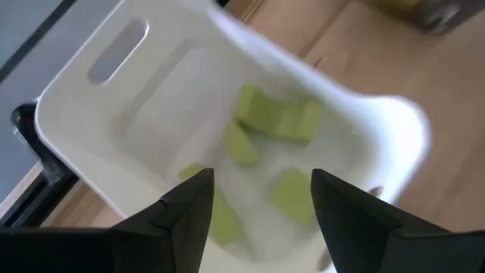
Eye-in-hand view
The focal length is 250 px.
The approach-axis offset between the TCP and the white bin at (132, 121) is 11.6 centimeters.
Along the tool axis, the light green block at (226, 226) sits beyond the tool tip by 5.7 centimeters.
The left/right displacement of the light green block at (226, 226) relative to the tool tip is 2.4 centimeters to the left.
With respect to the gripper tips, the lateral displacement of the white bin is 11.2 centimeters to the left.
Aligning the fingers with the light green block at (226, 226), as seen in the wrist camera, takes a vertical move of 7.1 centimeters down.
